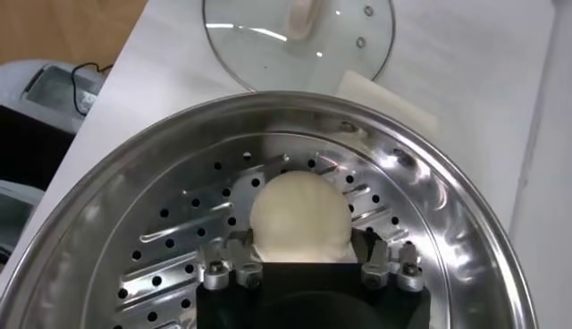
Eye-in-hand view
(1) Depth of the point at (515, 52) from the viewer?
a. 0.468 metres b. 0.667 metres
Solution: a. 0.468 metres
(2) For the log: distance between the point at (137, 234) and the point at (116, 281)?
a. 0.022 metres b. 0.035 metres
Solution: b. 0.035 metres
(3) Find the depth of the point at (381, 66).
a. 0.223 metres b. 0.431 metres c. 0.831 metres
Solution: b. 0.431 metres
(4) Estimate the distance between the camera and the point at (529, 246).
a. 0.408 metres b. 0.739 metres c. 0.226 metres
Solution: a. 0.408 metres
